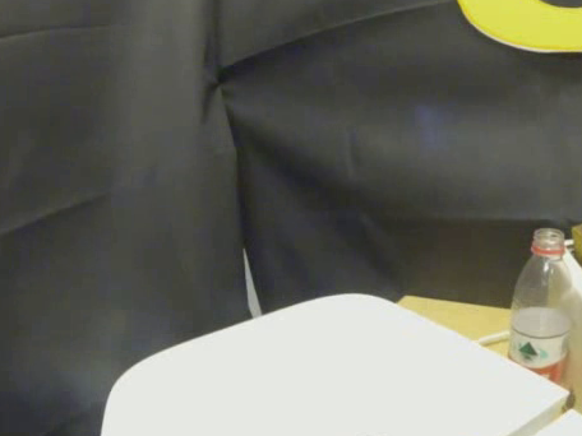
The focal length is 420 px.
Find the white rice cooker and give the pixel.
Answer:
(318, 395)

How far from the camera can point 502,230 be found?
0.597 m

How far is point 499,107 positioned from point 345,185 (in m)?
0.328

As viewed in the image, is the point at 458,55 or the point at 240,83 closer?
the point at 458,55

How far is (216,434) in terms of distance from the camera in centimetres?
19.5

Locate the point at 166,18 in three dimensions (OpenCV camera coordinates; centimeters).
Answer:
(-30.2, -53.2, 81.1)

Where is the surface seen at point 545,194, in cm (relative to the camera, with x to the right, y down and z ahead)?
(38.2, -5.6, 53.5)

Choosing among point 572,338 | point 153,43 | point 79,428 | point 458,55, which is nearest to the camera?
point 572,338

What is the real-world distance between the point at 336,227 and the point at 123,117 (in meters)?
0.508

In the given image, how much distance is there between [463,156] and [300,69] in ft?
1.204

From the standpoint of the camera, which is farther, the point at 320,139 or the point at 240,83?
the point at 240,83

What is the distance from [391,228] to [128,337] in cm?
57.2

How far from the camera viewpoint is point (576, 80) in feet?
1.501

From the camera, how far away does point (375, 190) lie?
0.724 meters

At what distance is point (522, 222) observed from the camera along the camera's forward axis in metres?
0.571

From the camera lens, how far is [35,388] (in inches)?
23.42

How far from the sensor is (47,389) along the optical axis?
2.008 ft

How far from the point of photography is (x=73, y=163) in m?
0.694
